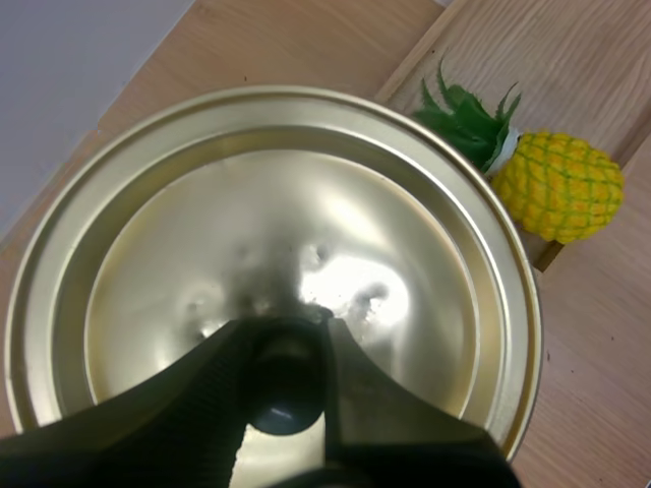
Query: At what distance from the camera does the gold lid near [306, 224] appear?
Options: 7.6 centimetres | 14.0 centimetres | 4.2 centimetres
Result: 14.0 centimetres
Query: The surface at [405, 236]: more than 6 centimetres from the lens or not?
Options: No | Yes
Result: Yes
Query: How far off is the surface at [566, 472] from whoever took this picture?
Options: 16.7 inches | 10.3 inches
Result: 10.3 inches
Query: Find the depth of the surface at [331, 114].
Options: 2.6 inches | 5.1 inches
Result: 5.1 inches
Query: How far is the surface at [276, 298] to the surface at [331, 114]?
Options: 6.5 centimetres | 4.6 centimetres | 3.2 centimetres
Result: 6.5 centimetres
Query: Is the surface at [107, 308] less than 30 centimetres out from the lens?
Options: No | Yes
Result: Yes
